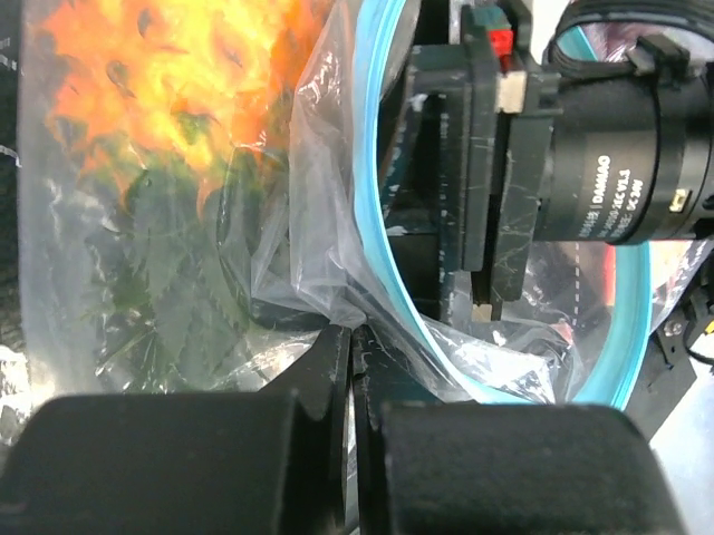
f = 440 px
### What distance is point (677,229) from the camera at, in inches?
5.3 in

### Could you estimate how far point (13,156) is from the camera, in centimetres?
18.3 cm

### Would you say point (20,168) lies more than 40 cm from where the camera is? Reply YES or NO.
NO

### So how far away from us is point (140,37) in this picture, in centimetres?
20.4 cm

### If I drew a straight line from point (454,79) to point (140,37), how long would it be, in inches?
7.1 in

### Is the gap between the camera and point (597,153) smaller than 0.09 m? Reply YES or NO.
NO

